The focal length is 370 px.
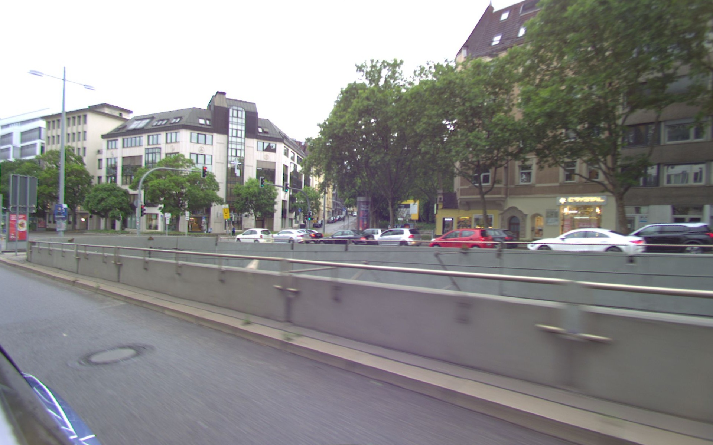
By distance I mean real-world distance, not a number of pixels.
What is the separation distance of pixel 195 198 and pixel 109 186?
115 ft

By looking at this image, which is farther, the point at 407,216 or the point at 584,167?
the point at 407,216

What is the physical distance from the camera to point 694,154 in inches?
1010

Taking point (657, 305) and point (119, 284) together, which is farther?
point (657, 305)

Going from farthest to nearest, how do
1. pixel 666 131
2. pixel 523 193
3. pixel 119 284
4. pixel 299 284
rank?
pixel 523 193, pixel 666 131, pixel 299 284, pixel 119 284

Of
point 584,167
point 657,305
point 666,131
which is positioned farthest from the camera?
point 584,167

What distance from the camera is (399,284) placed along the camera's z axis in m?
14.5

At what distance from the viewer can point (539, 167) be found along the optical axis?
32.3 m

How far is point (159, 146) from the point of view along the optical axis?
6742 cm

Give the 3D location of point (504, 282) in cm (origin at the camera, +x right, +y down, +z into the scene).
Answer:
(498, 194, 1199)

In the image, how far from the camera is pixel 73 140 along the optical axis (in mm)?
78633

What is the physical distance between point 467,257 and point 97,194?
231 ft

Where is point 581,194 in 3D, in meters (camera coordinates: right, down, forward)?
(18.72, -2.10, 30.04)

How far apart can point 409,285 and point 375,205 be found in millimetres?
41191

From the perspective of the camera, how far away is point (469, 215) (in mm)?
36599

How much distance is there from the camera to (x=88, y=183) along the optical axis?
70.8 meters

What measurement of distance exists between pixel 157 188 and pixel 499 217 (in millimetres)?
44596

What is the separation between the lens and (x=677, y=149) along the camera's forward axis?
2626 centimetres

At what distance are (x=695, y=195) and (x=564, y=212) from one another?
27.1 ft

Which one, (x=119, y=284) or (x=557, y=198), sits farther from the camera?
(x=557, y=198)

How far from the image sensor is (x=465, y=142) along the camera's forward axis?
81.1ft

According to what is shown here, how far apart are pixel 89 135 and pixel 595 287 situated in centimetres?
9105

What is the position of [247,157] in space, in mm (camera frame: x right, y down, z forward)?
(-19566, -11747, 69686)
